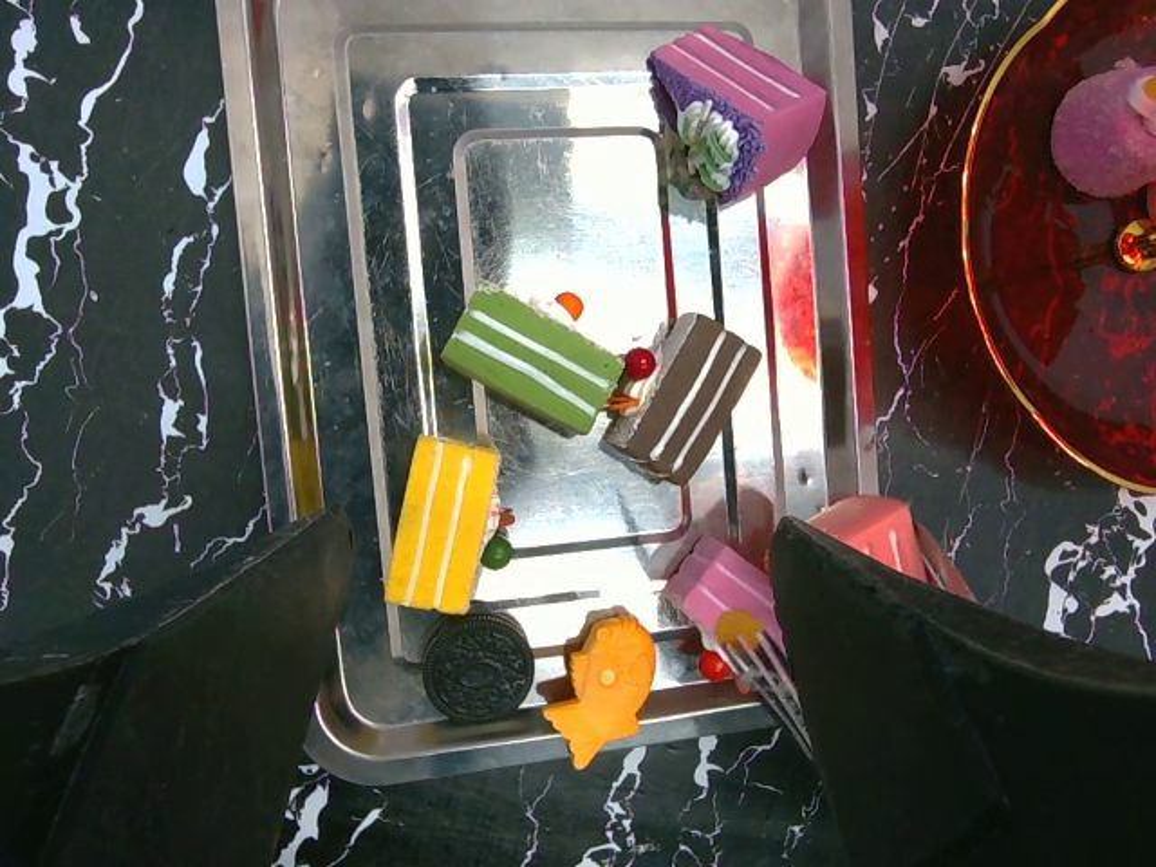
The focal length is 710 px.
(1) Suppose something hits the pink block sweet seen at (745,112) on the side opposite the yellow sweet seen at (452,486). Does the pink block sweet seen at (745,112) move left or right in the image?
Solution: Left.
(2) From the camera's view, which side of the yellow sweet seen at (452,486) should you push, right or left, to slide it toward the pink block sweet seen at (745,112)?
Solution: Left.
